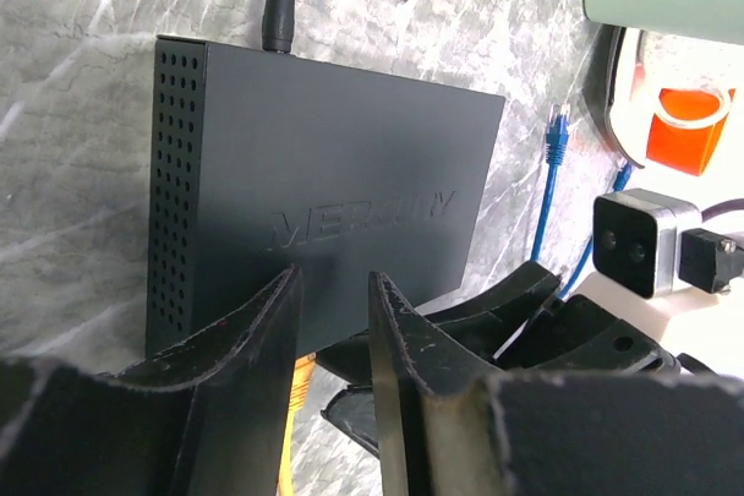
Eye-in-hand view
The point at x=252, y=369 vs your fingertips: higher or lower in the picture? lower
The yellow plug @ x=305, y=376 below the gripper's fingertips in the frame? yep
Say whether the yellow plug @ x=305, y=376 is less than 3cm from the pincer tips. nope
